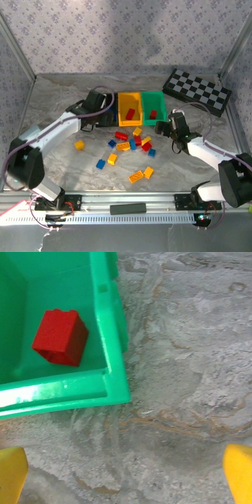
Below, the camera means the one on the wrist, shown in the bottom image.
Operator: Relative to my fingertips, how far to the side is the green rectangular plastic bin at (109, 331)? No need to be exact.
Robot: left: 9 millimeters
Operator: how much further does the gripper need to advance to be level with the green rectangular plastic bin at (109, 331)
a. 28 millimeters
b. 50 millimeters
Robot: b. 50 millimeters
